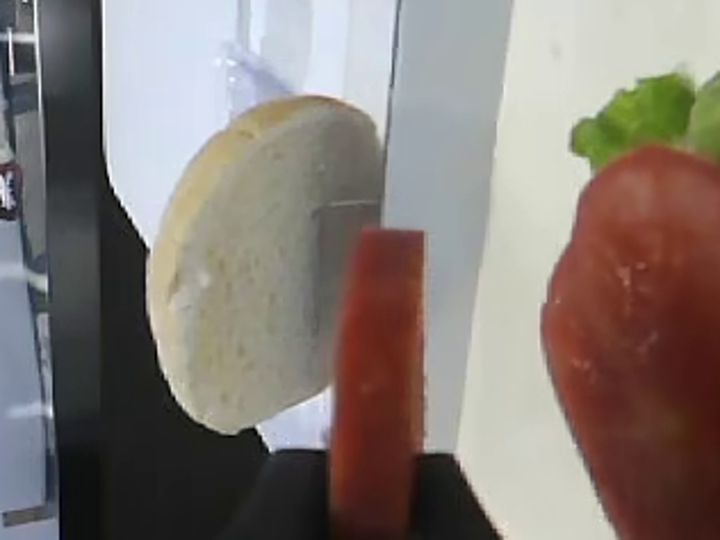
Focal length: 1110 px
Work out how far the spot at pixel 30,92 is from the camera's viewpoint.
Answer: Roughly 32.2 inches
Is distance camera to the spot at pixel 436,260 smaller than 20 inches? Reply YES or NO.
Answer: YES
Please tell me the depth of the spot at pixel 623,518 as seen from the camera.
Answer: Roughly 6.3 inches
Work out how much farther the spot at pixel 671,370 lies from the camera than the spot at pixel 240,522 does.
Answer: Roughly 1.8 inches
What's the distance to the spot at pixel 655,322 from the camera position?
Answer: Roughly 5.8 inches
